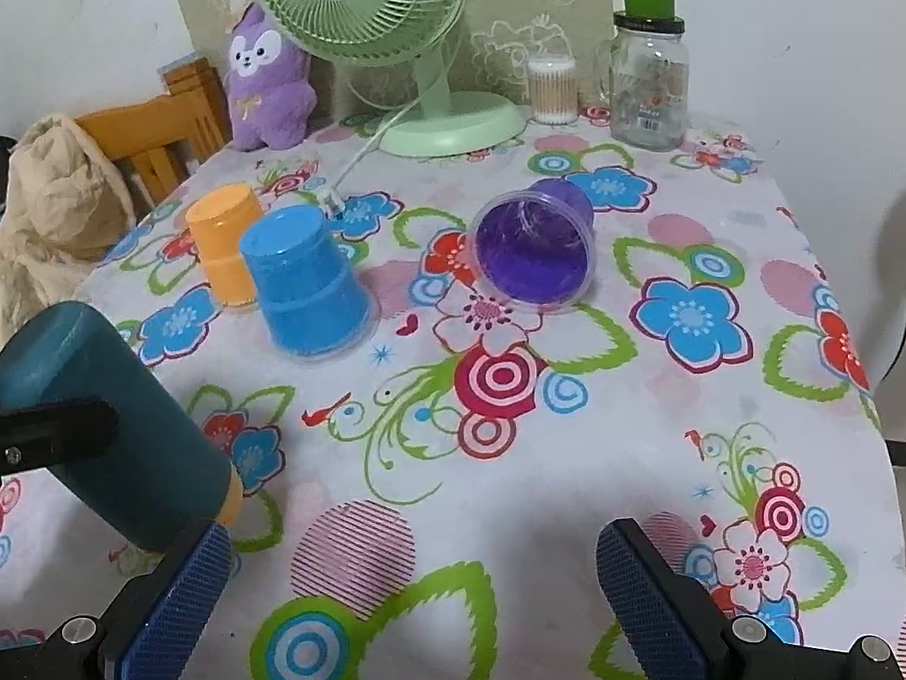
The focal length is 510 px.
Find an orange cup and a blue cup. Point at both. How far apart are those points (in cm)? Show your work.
Orange cup: at (225, 236), depth: about 31.6 cm
Blue cup: at (302, 289), depth: about 27.3 cm
Difference across the image: about 8.2 cm
Depth difference = 31.6 - 27.3 = 4.3 cm
Straight-line distance = sqrt(difference across the image^2 + depth difference^2) = sqrt(8.2^2 + 4.3^2) = 9.3 cm
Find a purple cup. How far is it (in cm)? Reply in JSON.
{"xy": [535, 254], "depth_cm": 31.5}
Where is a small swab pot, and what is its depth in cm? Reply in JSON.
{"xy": [551, 90], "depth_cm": 47.1}
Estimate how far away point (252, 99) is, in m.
0.55
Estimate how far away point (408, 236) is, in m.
0.38
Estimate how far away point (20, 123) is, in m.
0.74
